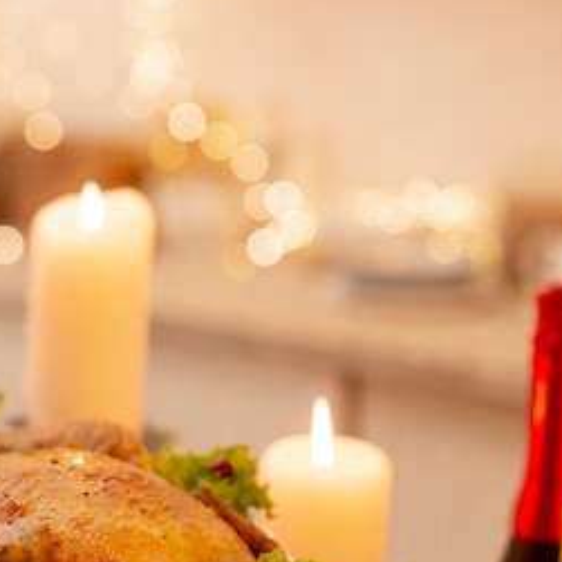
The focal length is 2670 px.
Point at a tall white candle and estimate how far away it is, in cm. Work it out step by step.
Position in the image: (90, 307)
Edge pixels: (81, 417), (97, 186)
Size in the image = √((97 - 81)² + (417 - 186)²) = 232 px
True size ≈ 14.2 cm
Depth = focal length · true size / size in the image = 2670 · 14.2 / 232 = 163.4 cm
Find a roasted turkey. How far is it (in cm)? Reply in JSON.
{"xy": [45, 520], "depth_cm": 123.3}
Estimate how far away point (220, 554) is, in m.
1.241
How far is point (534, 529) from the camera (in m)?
1.510
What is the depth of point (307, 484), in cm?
144.9
